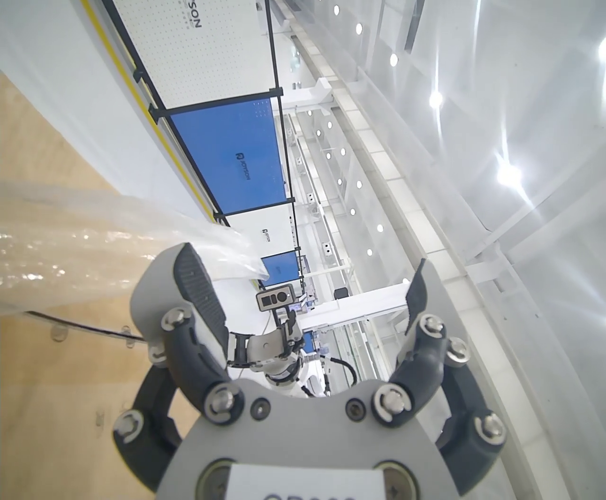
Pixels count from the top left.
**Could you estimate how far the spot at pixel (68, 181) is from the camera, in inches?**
5.5 inches.

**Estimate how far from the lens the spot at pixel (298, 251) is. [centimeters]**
430.1 centimeters.

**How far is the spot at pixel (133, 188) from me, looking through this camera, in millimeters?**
1479 millimeters.

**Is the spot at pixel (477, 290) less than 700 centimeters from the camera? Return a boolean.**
True

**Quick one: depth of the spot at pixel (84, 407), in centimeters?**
11.2 centimeters.

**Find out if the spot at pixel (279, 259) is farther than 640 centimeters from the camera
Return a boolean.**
False

